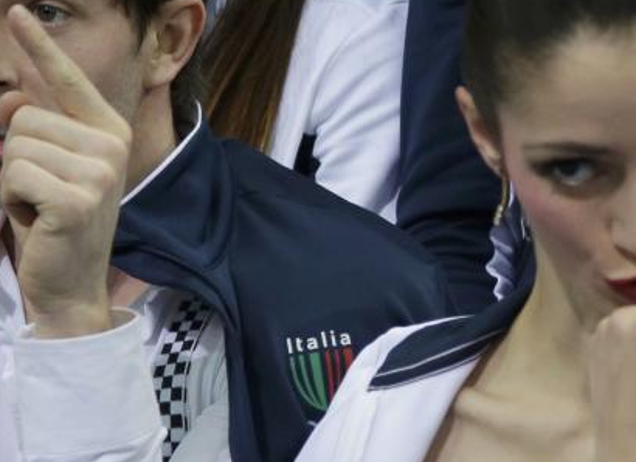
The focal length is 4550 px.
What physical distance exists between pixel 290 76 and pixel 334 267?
54.6 inches

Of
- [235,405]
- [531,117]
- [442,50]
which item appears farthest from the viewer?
[442,50]

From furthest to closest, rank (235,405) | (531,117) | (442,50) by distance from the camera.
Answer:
(442,50), (235,405), (531,117)

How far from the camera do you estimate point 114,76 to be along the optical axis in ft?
16.0

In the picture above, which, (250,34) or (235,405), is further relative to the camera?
(250,34)

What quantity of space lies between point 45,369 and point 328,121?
201cm

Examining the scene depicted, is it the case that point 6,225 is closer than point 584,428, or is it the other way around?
point 584,428

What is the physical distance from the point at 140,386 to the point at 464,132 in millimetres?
1569

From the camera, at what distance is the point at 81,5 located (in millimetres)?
4865

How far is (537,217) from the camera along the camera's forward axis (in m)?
3.86

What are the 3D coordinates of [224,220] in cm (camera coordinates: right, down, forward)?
(-10, -1, 486)

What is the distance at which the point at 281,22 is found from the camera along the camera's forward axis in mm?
6196

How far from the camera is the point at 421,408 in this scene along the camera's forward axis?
13.3 feet

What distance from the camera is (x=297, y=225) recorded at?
491 cm

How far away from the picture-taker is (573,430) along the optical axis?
4.04 m

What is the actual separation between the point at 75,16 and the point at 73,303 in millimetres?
757

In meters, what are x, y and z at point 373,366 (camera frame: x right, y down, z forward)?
(0.05, 0.12, 4.14)

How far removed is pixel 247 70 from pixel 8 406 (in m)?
1.44

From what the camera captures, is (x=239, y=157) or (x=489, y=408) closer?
(x=489, y=408)

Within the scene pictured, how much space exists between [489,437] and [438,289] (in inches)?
31.8

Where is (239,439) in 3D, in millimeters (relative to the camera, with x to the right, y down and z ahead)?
(-78, 207, 4509)

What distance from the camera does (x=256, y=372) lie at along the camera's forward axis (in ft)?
15.1

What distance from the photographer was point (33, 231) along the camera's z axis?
413cm
